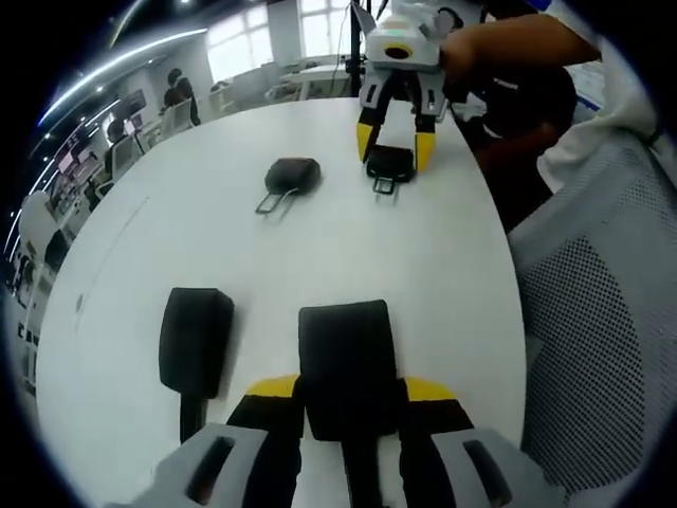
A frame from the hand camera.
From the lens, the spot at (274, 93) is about 205.7 centimeters away.
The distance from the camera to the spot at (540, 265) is 14.5 centimeters.
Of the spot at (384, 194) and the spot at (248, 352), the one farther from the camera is the spot at (384, 194).
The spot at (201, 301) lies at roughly 13.0 centimeters from the camera.
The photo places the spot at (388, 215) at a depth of 20.4 centimeters.
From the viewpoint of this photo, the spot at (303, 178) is 21.3 centimeters away.
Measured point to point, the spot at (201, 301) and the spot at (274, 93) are 305.2 centimeters apart.
